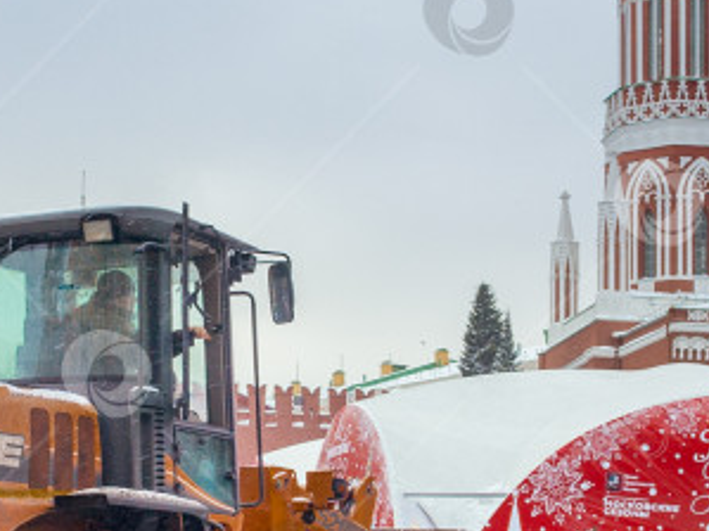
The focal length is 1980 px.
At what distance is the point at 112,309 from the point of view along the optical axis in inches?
391

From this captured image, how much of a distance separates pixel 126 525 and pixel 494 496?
14.1 m

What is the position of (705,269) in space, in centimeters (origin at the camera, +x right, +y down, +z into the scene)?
(1108, 11, 6334)

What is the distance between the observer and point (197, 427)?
10051mm

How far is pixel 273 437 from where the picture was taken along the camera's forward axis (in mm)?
54187

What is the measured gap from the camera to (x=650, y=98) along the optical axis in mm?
63487

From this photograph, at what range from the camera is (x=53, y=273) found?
33.0ft

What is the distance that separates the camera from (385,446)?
25.1 metres

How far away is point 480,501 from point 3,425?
49.3ft

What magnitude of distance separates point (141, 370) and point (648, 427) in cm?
1418

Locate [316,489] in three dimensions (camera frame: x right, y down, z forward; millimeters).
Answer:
(-221, 1291, 11431)

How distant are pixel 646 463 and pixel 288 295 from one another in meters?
13.8

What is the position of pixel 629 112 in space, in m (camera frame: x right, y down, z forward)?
(8.81, -4.92, 64.06)

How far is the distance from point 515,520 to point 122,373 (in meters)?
13.8

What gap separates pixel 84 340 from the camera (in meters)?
9.92

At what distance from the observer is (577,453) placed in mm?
23089

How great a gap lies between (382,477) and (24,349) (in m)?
14.8

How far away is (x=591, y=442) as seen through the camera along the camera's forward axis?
23159mm

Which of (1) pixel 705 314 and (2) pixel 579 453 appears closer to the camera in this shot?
(2) pixel 579 453
